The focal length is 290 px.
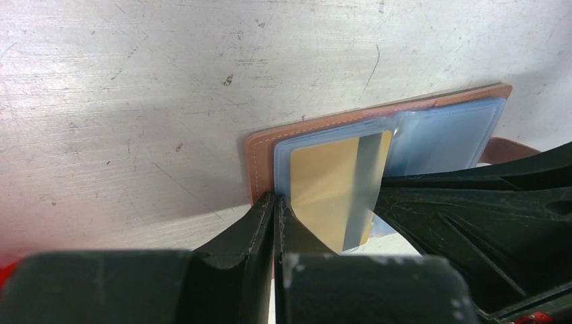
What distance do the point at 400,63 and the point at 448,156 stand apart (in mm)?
77

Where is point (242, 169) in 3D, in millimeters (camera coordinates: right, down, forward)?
(-20, 2, 136)

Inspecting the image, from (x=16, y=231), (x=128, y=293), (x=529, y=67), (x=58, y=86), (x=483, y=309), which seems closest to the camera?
(x=128, y=293)

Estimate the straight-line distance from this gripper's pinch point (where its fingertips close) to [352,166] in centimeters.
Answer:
4.3

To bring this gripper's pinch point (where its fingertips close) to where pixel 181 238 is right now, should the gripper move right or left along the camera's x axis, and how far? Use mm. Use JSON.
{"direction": "left", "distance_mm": 47}

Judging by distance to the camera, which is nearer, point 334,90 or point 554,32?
point 334,90

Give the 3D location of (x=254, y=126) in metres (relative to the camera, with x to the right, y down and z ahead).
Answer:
(-0.013, -0.017, 0.125)

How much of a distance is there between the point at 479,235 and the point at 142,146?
155mm

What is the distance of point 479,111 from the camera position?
166 mm

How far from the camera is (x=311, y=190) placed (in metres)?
0.149

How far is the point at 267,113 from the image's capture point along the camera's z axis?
0.405 feet

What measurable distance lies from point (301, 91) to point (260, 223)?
5.8 centimetres

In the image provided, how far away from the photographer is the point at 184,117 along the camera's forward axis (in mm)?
111

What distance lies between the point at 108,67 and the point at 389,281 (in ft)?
0.330

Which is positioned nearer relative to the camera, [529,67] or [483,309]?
[483,309]

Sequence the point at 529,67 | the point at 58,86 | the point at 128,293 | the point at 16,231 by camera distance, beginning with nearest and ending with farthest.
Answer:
the point at 128,293
the point at 58,86
the point at 16,231
the point at 529,67

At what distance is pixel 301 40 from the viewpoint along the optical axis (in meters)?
0.110

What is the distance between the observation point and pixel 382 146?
0.151 metres

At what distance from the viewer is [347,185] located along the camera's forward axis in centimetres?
15.6

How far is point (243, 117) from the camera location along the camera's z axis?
0.120m

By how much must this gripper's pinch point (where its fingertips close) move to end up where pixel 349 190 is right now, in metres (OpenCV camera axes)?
(0.040, -0.004, 0.009)

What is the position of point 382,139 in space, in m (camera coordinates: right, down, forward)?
(0.050, -0.013, 0.149)

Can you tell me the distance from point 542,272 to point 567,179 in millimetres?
43

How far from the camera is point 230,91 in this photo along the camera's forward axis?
112mm

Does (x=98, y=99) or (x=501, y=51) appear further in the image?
(x=501, y=51)

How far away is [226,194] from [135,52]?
0.073 metres

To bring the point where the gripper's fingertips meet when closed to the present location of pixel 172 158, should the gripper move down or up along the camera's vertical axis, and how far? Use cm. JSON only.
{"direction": "up", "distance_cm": 2.0}
